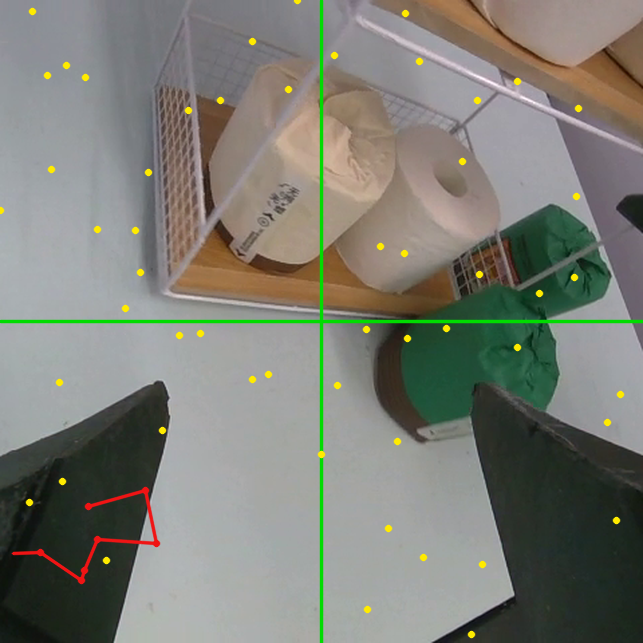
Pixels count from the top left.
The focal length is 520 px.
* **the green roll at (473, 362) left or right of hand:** right
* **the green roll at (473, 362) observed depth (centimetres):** 38
